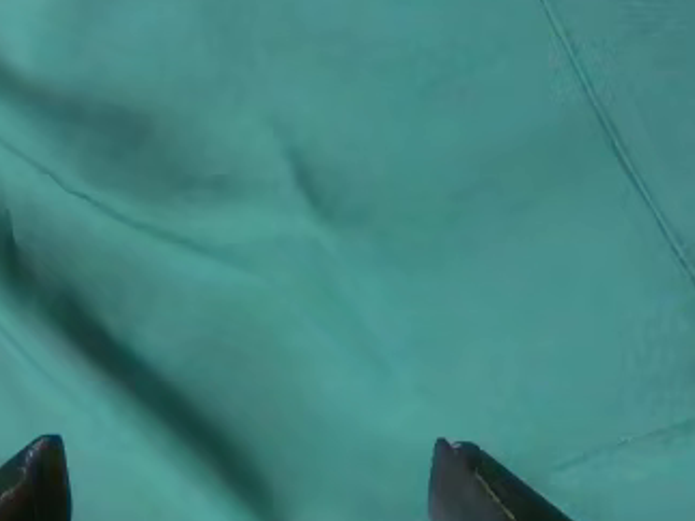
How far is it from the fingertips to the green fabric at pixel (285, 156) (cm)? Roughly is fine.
Roughly 14 cm.
